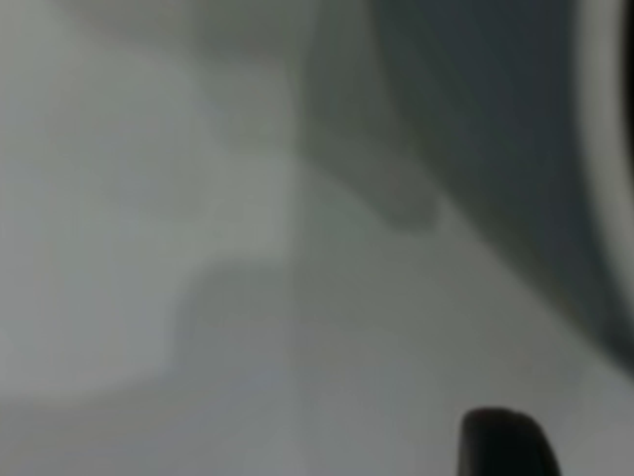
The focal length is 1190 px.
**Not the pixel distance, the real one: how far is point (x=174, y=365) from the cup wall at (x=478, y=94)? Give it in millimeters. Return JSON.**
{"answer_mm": 57}

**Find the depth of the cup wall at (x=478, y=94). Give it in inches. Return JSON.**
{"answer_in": 6.3}

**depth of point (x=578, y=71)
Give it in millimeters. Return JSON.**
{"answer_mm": 161}

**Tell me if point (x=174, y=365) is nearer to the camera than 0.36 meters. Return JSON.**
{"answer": true}

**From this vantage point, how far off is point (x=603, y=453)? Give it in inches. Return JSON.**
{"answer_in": 6.9}

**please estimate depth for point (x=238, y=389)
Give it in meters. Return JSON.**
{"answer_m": 0.170}

